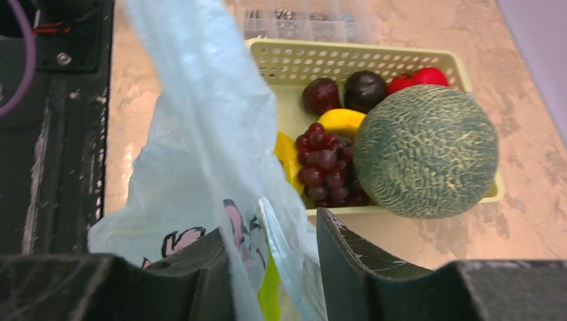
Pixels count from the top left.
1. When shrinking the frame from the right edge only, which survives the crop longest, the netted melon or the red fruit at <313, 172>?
the red fruit
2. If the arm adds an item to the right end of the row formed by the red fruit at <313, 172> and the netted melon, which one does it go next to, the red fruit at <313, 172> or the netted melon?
the netted melon
